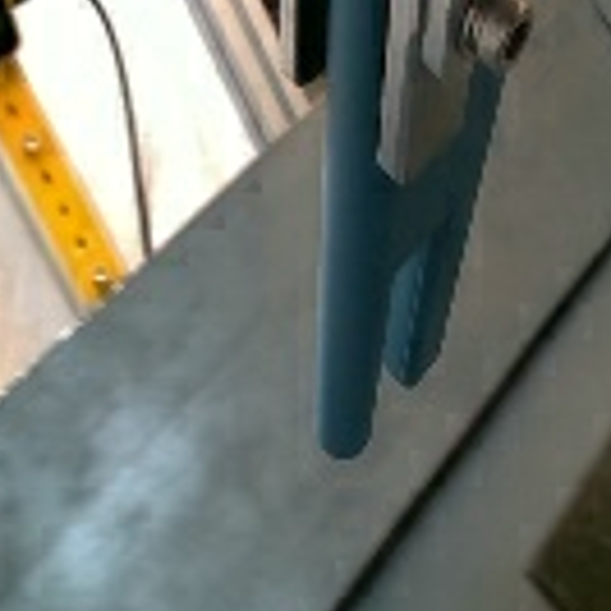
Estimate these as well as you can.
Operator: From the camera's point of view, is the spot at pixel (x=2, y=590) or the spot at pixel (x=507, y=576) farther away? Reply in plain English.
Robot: The spot at pixel (x=2, y=590) is deeper.
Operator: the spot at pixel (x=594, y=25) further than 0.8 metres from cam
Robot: nope
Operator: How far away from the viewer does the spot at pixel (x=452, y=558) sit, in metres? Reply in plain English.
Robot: The spot at pixel (x=452, y=558) sits about 0.339 metres away.
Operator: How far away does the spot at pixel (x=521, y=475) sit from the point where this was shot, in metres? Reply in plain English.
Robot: Estimated at 0.349 metres.
